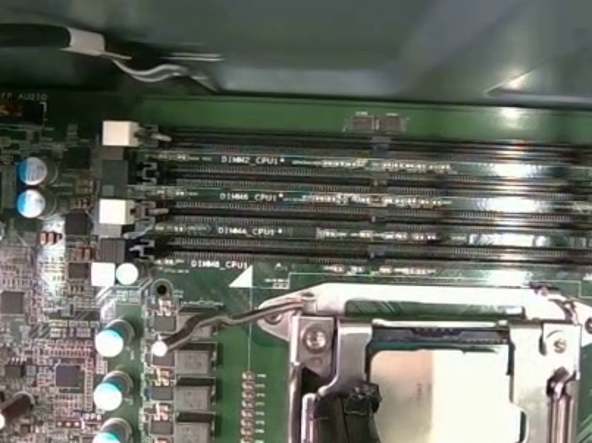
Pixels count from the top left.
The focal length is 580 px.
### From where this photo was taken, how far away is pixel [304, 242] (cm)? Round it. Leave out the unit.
17

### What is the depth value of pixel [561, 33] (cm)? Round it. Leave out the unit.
10

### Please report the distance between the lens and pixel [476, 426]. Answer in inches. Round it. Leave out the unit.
7

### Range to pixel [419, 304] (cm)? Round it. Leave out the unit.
17

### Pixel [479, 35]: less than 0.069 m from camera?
no

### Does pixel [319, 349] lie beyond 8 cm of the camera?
yes

